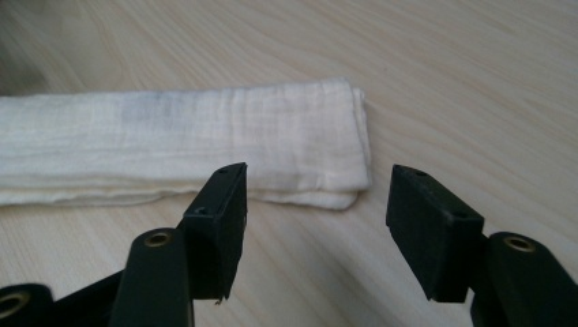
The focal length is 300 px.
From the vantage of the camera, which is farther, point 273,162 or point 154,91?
point 154,91

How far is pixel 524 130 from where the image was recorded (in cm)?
17.3

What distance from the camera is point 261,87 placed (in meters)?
0.193

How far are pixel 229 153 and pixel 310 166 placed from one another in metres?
0.047

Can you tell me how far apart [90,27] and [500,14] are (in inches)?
12.70

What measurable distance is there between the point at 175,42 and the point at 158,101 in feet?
0.192

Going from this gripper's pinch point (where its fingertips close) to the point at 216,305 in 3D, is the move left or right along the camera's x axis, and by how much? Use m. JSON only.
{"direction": "left", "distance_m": 0.042}

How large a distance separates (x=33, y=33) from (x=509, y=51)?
36.2 centimetres

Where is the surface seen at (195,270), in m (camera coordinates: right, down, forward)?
(-0.022, 0.026, 0.070)

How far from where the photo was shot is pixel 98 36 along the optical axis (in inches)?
9.12

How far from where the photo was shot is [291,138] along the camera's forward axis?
6.84 inches

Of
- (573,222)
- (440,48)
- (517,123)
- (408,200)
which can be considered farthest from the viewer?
(440,48)

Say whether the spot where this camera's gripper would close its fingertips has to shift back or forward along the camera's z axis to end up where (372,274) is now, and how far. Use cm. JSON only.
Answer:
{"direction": "forward", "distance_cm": 2.5}

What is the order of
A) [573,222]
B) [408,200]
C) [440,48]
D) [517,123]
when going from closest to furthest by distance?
[408,200] → [573,222] → [517,123] → [440,48]

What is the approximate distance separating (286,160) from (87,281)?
0.378 feet

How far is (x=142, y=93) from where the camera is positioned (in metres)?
0.197

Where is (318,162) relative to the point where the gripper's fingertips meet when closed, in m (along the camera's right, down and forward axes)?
(0.008, -0.007, 0.054)

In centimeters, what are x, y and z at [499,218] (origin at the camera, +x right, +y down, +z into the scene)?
(10.6, 2.8, 14.8)

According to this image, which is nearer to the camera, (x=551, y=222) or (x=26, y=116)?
(x=551, y=222)

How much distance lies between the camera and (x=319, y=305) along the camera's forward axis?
0.132m

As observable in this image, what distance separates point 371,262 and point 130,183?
0.445 feet

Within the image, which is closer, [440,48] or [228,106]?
[228,106]

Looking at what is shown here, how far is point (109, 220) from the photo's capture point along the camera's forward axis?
0.511 ft

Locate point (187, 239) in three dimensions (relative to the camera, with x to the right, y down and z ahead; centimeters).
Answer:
(-2.3, 1.8, 6.8)

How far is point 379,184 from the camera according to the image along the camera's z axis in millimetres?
160

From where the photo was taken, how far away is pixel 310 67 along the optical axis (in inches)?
8.06

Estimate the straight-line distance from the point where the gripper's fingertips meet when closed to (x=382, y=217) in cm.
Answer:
5.8
